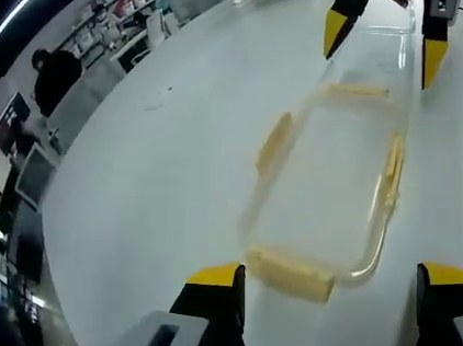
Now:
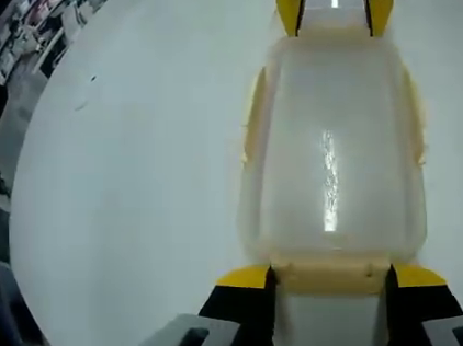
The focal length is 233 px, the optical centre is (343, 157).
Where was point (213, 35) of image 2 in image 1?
[274, 76]
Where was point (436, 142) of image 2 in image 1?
[431, 191]
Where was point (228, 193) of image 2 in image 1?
[253, 198]
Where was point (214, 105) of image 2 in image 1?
[262, 133]
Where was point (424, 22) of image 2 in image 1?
[453, 83]
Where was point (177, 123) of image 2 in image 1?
[231, 139]
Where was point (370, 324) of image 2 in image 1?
[324, 330]
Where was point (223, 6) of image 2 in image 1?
[287, 51]
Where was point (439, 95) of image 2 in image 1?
[447, 151]
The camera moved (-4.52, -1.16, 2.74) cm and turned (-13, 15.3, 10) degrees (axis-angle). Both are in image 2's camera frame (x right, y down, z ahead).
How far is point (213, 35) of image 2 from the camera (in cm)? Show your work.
Match in image 1: (274, 76)
Lens distortion: too large to triangulate
Depth by eye ≈ 20.1 cm
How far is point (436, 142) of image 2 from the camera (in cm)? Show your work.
Match in image 1: (431, 191)
Lens distortion: too large to triangulate
Depth by eye ≈ 15.7 cm
